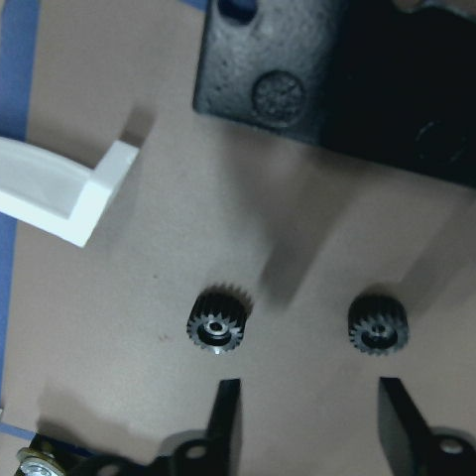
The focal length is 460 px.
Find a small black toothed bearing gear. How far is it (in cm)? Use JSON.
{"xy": [377, 317], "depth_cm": 16.3}
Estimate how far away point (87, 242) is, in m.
0.167
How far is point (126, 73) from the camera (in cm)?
13.1
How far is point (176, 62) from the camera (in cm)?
12.8
